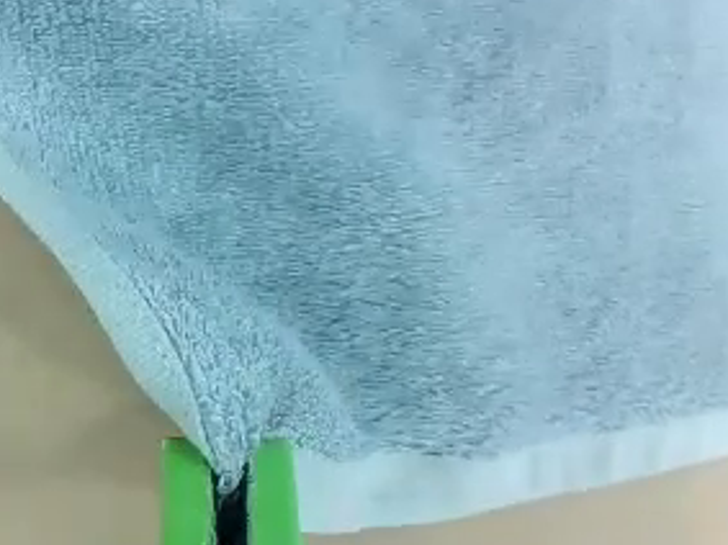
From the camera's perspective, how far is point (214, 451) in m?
0.14

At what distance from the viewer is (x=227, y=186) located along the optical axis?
182 millimetres

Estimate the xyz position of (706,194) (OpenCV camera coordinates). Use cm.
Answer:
(8.9, -2.0, 23.1)

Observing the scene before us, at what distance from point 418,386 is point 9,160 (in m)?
0.11

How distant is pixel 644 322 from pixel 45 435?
152mm

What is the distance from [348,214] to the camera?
19.7cm

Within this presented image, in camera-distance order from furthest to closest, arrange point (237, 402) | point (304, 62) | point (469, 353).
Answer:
point (469, 353)
point (304, 62)
point (237, 402)

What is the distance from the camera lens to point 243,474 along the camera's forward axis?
138 millimetres

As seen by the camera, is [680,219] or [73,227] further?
[680,219]

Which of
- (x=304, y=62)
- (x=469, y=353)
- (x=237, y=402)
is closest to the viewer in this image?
(x=237, y=402)

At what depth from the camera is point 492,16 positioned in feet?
0.64

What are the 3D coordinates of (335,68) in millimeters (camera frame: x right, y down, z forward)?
(-5, -41, 185)

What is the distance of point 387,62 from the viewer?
0.619ft

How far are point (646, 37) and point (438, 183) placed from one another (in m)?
0.06

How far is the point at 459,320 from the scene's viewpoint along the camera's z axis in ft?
0.71

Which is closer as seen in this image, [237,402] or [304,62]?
[237,402]

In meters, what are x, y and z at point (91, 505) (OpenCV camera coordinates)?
(-0.062, 0.054, 0.205)

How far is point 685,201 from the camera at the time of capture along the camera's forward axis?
0.23 meters

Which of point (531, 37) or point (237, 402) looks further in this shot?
point (531, 37)

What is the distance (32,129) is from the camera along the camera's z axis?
0.16 metres

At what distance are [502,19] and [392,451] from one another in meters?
0.10

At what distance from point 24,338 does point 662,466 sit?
181 millimetres

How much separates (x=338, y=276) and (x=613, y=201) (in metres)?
0.07
